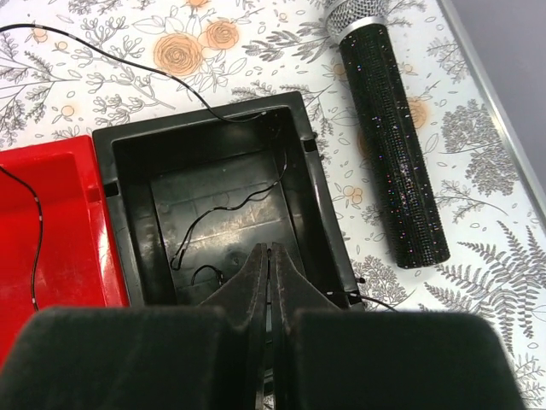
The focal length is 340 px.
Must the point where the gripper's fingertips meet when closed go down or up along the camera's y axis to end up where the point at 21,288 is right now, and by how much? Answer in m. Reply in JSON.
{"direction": "down", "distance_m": 0.037}

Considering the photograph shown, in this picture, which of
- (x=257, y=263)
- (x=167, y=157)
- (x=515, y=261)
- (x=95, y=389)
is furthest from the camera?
(x=515, y=261)

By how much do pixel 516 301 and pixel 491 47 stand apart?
9.55 inches

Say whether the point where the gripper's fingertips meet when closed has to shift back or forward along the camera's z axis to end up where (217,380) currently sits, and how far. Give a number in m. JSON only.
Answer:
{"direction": "back", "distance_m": 0.112}

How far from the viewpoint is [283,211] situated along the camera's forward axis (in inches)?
10.36

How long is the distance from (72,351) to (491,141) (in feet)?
1.153

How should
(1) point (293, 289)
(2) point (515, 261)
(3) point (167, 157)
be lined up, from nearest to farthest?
(1) point (293, 289) < (3) point (167, 157) < (2) point (515, 261)

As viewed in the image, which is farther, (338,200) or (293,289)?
(338,200)

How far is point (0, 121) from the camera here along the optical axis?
0.249 m

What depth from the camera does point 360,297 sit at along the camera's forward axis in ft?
0.610

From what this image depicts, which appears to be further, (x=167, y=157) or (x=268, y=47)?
(x=268, y=47)

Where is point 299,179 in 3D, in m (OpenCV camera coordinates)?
(0.016, -0.018, 0.212)

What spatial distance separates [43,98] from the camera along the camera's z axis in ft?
0.837

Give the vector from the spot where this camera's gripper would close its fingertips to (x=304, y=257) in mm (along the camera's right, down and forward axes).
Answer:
(24, 16, 94)

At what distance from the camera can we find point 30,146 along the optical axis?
6.90 inches

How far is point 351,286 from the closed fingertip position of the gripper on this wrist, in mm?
61

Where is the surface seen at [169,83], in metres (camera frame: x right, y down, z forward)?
(-0.084, -0.101, 0.269)

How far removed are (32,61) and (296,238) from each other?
247mm

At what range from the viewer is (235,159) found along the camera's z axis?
262 mm

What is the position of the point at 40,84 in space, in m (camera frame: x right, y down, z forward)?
(-0.180, -0.096, 0.256)

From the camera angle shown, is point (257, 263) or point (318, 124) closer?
point (257, 263)

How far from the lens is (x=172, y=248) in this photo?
24.8cm

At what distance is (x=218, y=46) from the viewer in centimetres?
27.9

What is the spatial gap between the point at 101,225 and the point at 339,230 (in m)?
0.127

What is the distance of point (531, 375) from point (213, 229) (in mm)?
286

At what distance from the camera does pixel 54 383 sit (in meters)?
0.030

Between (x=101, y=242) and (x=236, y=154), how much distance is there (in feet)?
0.387
